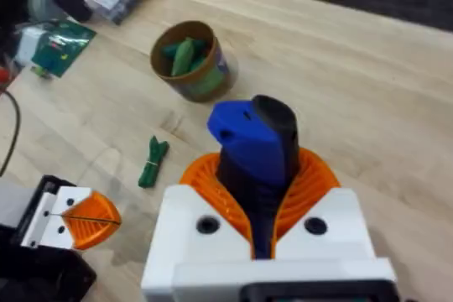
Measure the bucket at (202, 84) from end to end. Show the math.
Actual size ≈ 16.4 cm
Opposite edges: (174, 26), (202, 100)
Size in pixels = √((202 - 174)² + (100 - 26)²) = 79 px
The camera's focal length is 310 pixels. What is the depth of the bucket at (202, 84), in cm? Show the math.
Depth = focal length × actual size / size in pixels = 310 × 16.4 / 79 = 64.4 cm
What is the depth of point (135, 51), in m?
0.80
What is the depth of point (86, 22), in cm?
91.5
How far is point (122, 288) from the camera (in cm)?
53.6
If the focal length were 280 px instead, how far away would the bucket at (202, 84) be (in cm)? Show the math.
Depth = focal length × actual size / size in pixels = 280 × 16.4 / 79 = 58.1 cm
